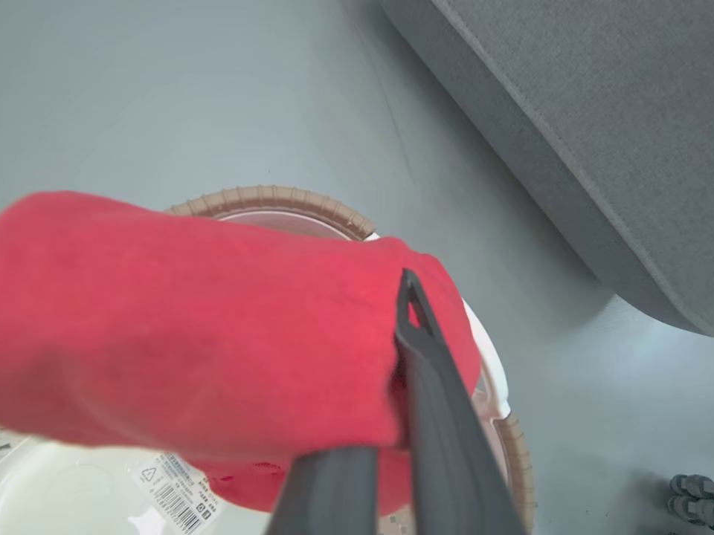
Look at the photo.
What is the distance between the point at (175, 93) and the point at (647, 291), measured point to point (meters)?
~0.468 metres
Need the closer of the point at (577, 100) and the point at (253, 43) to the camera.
The point at (577, 100), it seems.
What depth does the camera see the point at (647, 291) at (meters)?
Approximately 0.285 metres.
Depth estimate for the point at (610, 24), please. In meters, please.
Somewhere near 0.206 metres.
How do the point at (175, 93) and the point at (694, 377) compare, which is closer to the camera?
That's the point at (175, 93).
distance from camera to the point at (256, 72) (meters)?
Depth: 0.387 metres.
